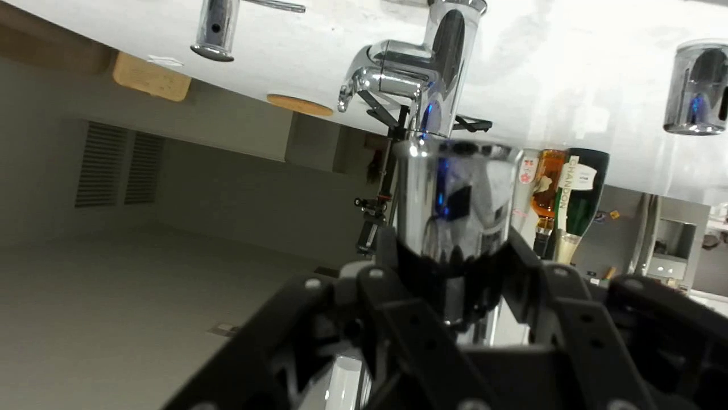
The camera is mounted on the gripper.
Quick one: depth of pixel (166, 113)? Tell me briefly.

Looking through the camera, pixel (166, 113) is about 5.69 m away.

Depth to pixel (57, 64), please. Tell me briefly.

In this image, the depth of pixel (57, 64) is roughly 4.40 m.

which is deeper pixel (94, 310) or pixel (84, 355)
Tell me briefly.

Between pixel (94, 310) and pixel (84, 355), the more distant from the lens is pixel (94, 310).

Determine whether pixel (590, 242) is located at a distance greater than 2 m from the camera. Return a boolean.

True

Does pixel (286, 33) lie farther from the camera than pixel (74, 130)? Return a boolean.

False

How far is pixel (166, 113) to pixel (57, 64)? Tell me briefly.

The vector from pixel (166, 113) to pixel (57, 64) has a length of 1.42 m.

